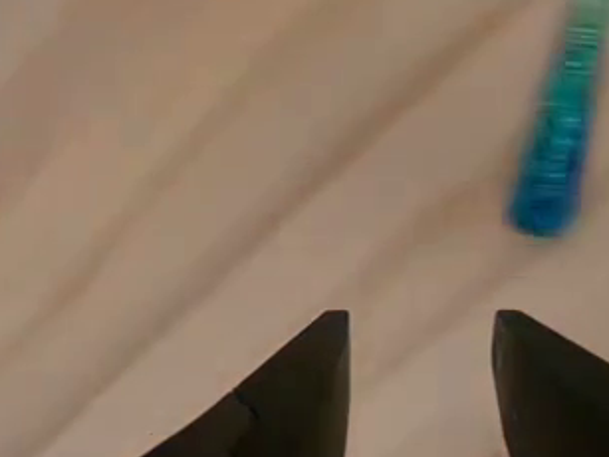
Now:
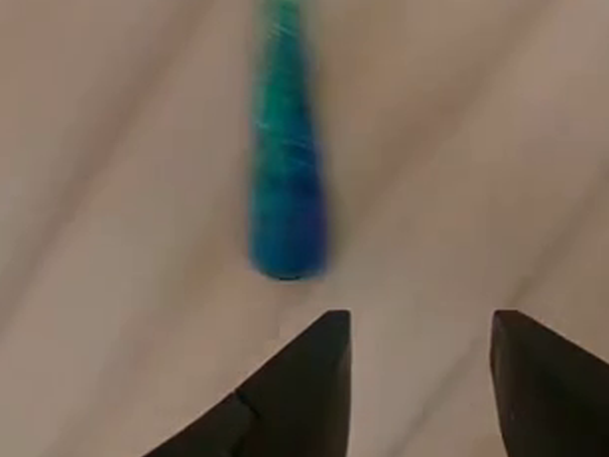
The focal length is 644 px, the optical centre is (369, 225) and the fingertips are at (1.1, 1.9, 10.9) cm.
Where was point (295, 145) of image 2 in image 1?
[569, 125]
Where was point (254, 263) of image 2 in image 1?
[508, 216]
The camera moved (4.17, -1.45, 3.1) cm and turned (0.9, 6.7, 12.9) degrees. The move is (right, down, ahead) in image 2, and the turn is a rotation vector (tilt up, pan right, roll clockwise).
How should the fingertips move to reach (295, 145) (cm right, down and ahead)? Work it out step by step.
Same point in image 1: (569, 125)
Lens distortion: small
With the camera's turn undone = (569, 125) rotated by (-0.9, -6.7, -12.9) degrees = (464, 105)
Disparity in x = 464 - 295 = 169 px
Pixels from centre = 464 - 369 = 95 px
Depth = (focal length * move right - pixels from centre * move ahead) / disparity = (644 * 4.17 - 95 * 3.1) / 169 = (2685.48 - 294.5) / 169 = 2390.98 / 169 = 14.1 cm
Right of the camera = (x - centre x) * depth / focal length = (295 - 369) * 14.1 / 644 = -1.6 cm
Down from the camera = (y - centre y) * depth / focal length = (145 - 225) * 14.1 / 644 = -1.8 cm
Offset = (right, down, depth) - fingertips = (-1.6, -1.8, 14.1) - (1.1, 1.9, 10.9) = (-2.7, -3.7, 3.2) cm
Between the fingers? no
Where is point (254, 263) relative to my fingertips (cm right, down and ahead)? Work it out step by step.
Same point in image 1: (508, 216)
Lens distortion: small
With the camera's turn undone = (508, 216) rotated by (-0.9, -6.7, -12.9) degrees = (427, 204)
Disparity in x = 427 - 254 = 173 px
Pixels from centre = 427 - 369 = 58 px
Depth = (focal length * move right - pixels from centre * move ahead) / disparity = (644 * 4.17 - 58 * 3.1) / 173 = (2685.48 - 179.8) / 173 = 2505.68 / 173 = 14.5 cm
Right of the camera = (x - centre x) * depth / focal length = (254 - 369) * 14.5 / 644 = -2.6 cm
Down from the camera = (y - centre y) * depth / focal length = (263 - 225) * 14.5 / 644 = 0.9 cm
Offset = (right, down, depth) - fingertips = (-2.6, 0.9, 14.5) - (1.1, 1.9, 10.9) = (-3.7, -1.0, 3.6) cm
Between the fingers? no
